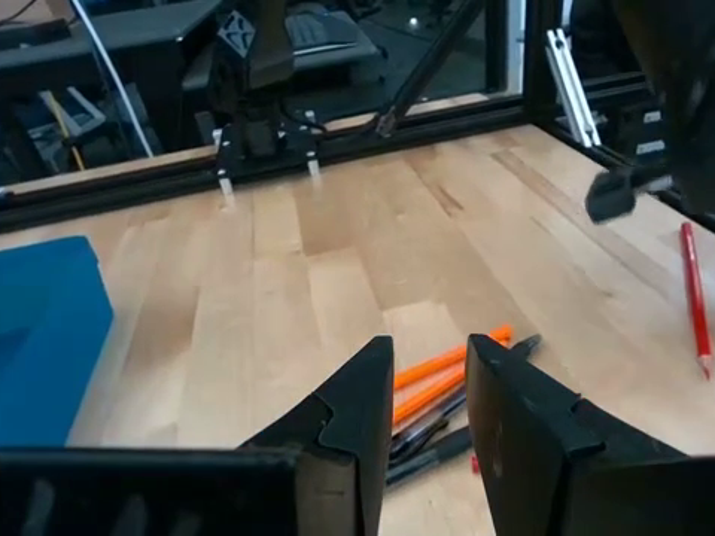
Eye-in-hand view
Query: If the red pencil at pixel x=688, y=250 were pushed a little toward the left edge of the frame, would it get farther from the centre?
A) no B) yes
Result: A
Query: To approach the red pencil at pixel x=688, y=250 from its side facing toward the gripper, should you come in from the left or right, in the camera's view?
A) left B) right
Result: A
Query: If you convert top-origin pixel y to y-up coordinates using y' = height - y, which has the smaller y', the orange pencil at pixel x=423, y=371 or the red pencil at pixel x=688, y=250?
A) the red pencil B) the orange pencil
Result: B
